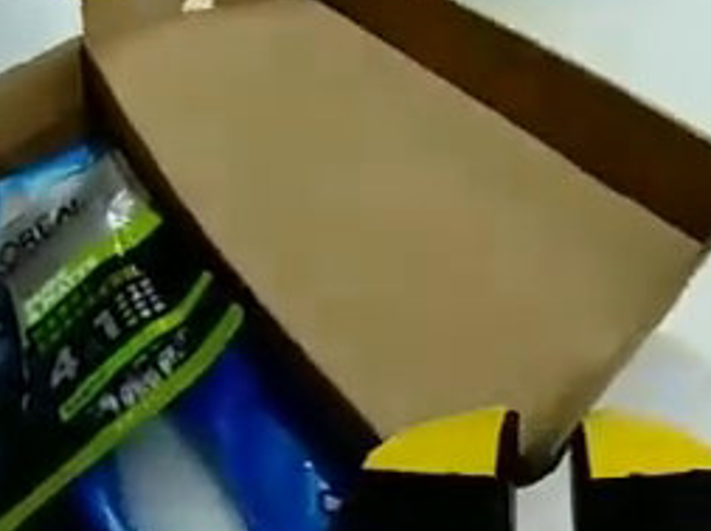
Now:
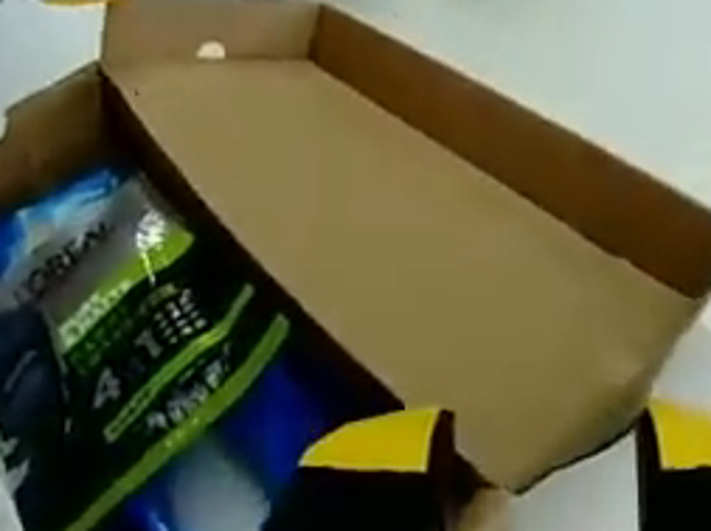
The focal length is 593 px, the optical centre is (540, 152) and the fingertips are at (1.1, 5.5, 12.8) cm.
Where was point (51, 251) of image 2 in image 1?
[24, 225]
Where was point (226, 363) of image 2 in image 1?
[180, 349]
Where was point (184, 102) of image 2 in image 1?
[162, 67]
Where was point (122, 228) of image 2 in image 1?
[93, 206]
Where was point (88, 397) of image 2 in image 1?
[46, 375]
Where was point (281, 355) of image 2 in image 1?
[233, 345]
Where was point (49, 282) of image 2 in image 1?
[19, 255]
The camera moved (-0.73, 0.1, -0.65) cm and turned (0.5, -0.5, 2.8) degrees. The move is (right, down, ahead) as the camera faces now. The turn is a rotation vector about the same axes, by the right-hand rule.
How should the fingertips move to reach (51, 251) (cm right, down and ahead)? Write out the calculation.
In image 1: (24, 225)
Lens distortion: too large to triangulate
Depth ≈ 20.1 cm
Right of the camera ≈ -22.5 cm
Down from the camera ≈ 4.5 cm
From the fingertips = (right, down, depth) − fingertips = (-22.5, 4.5, 20.1) − (1.1, 5.5, 12.8) = (-23.6, -1.0, 7.3) cm
Between the fingers? no
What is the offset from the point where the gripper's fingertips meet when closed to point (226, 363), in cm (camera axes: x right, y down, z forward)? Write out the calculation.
In image 1: (180, 349)
Lens distortion: too large to triangulate
Depth ≈ 14.6 cm
Right of the camera ≈ -9.1 cm
Down from the camera ≈ 6.1 cm
From the fingertips = (right, down, depth) − fingertips = (-9.1, 6.1, 14.6) − (1.1, 5.5, 12.8) = (-10.2, 0.6, 1.8) cm
Between the fingers? no
